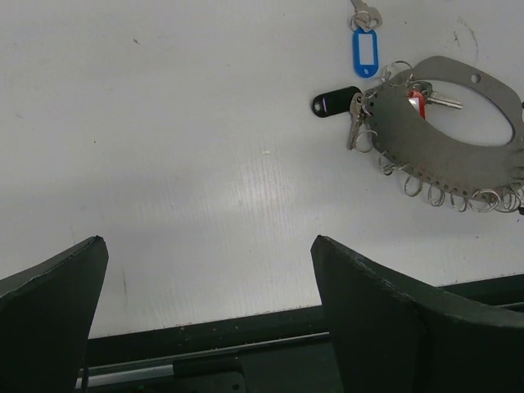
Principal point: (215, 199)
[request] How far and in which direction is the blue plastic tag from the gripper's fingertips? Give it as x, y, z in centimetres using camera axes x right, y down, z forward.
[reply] 14.4, -15.9, 18.4
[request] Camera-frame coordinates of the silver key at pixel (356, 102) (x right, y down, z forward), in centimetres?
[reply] 13.2, -9.1, 33.1
